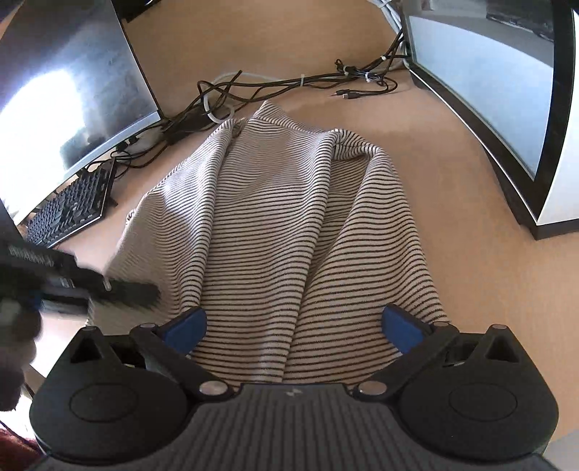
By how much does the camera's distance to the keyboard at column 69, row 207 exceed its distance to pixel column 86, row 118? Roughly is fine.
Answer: 94 millimeters
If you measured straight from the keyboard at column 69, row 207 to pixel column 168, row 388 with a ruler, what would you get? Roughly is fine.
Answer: 547 millimeters
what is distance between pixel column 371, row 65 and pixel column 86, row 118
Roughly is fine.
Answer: 481 millimeters
